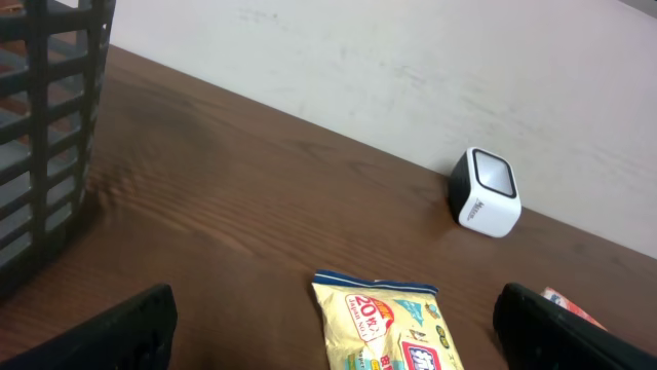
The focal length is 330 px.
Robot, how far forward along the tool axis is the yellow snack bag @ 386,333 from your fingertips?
10.7 centimeters.

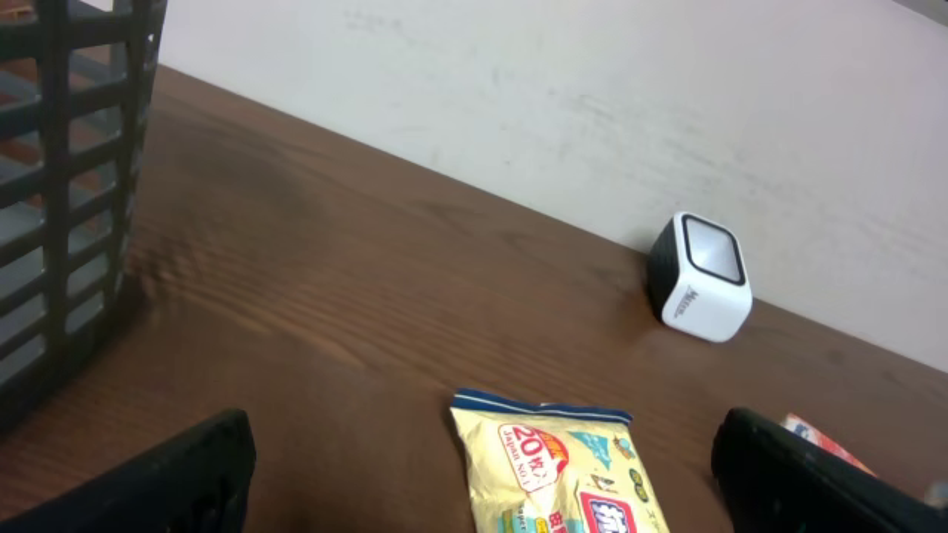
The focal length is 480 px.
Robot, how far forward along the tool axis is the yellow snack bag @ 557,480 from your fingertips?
10.7 centimeters.

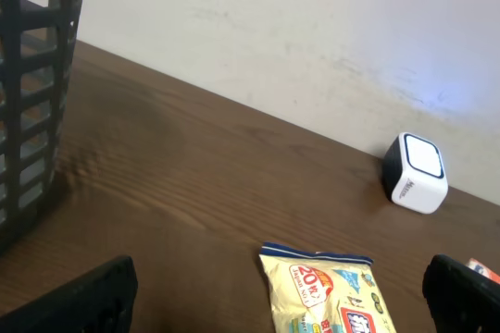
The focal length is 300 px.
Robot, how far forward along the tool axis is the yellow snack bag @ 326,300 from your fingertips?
10.6 centimeters.

